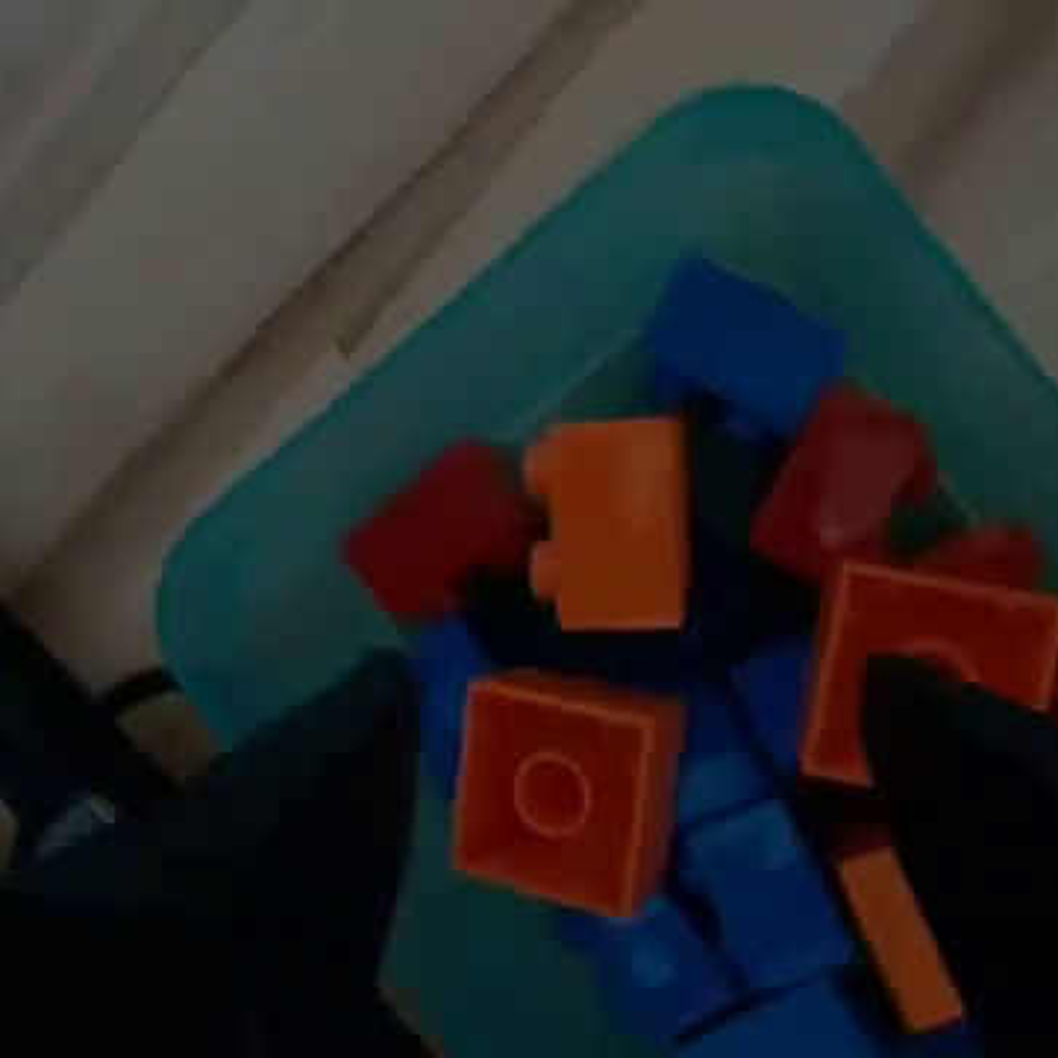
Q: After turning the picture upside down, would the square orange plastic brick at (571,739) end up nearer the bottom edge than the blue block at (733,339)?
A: no
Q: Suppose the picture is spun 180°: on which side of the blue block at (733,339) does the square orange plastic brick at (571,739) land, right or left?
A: right
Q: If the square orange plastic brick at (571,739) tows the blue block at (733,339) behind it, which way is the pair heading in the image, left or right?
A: left
